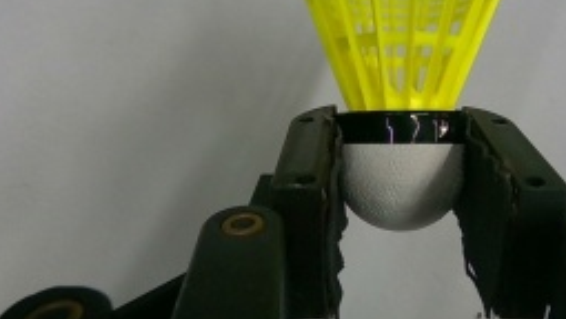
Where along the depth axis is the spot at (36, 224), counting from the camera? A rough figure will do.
roughly 18cm

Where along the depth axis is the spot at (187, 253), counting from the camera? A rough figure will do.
roughly 17cm

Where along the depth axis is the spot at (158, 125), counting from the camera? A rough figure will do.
roughly 18cm

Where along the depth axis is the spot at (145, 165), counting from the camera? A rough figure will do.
roughly 18cm

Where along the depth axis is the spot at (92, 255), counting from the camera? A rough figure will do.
roughly 17cm

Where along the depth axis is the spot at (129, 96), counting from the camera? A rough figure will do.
roughly 19cm

